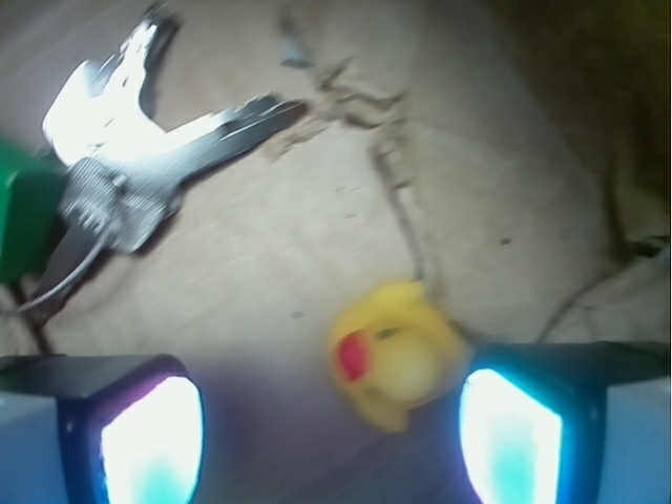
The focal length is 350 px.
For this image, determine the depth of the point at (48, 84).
I'd estimate 99 mm.
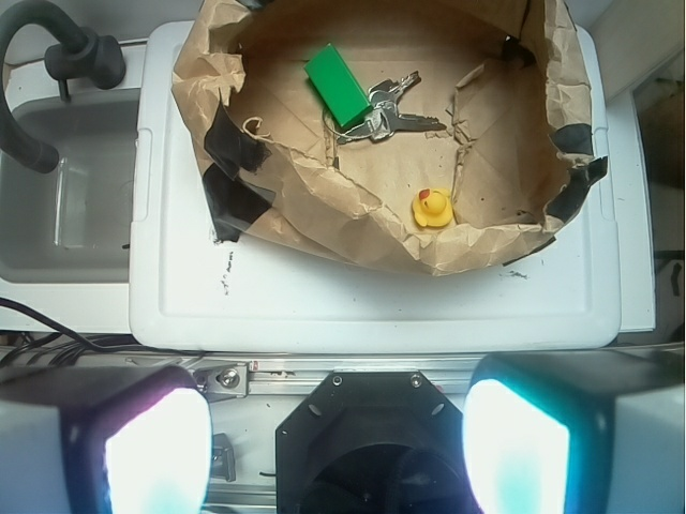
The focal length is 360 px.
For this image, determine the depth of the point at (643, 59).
I'd estimate 239 mm.
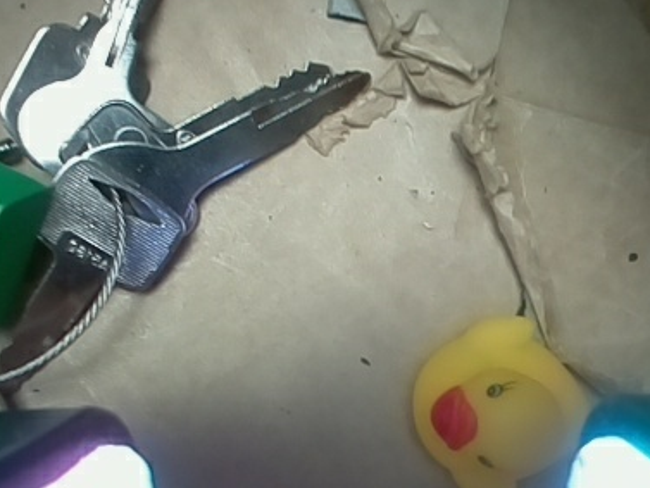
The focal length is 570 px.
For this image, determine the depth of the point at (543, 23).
I'd estimate 121 mm.
